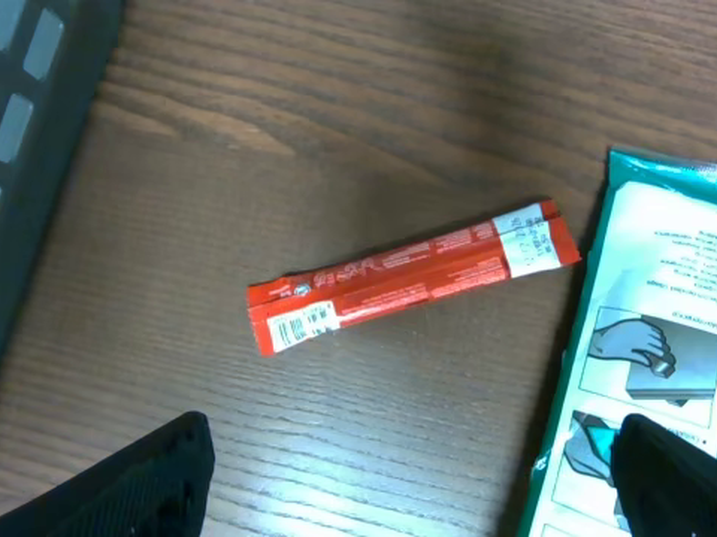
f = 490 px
Query: Find: distance between gripper tips and the red Nestle snack packet seen at (x=312, y=303).
(A) 30 cm
(B) 3 cm
(C) 14 cm
(D) 7 cm
Result: (C)
